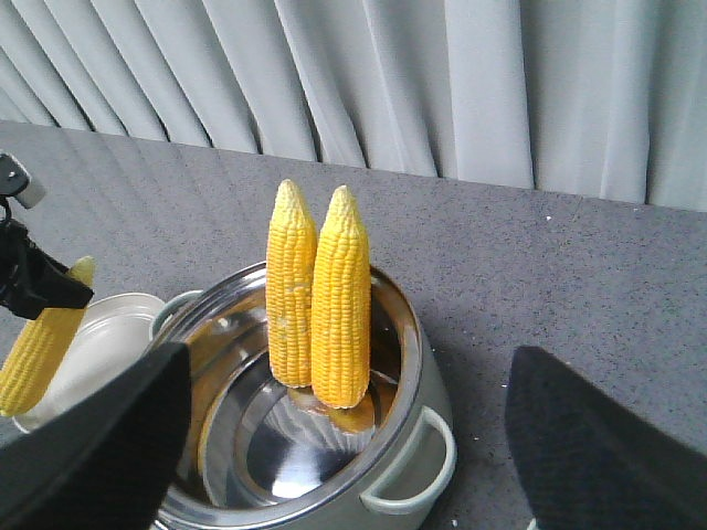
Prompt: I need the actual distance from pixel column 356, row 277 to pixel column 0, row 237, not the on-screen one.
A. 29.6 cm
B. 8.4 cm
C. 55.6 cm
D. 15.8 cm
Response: A. 29.6 cm

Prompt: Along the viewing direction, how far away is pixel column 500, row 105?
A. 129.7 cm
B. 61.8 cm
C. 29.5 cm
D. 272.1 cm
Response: B. 61.8 cm

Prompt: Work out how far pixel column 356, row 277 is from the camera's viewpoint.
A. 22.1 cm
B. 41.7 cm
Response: B. 41.7 cm

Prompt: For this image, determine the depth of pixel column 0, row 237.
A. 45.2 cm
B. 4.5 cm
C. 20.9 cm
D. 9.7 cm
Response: A. 45.2 cm

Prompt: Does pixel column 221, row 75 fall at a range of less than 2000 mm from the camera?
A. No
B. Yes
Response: B. Yes

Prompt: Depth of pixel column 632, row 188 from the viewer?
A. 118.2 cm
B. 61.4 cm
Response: B. 61.4 cm

